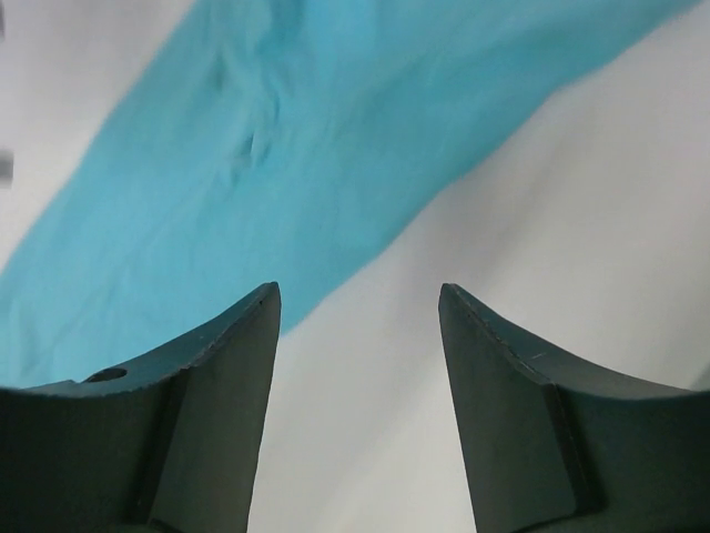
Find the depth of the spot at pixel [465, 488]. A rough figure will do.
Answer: ~11 inches
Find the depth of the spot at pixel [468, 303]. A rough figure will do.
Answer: ~5 inches
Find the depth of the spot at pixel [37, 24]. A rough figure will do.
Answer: ~13 inches
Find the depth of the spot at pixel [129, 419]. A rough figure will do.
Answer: ~2 inches
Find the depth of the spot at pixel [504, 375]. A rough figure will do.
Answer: ~3 inches
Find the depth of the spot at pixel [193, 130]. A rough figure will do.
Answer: ~12 inches
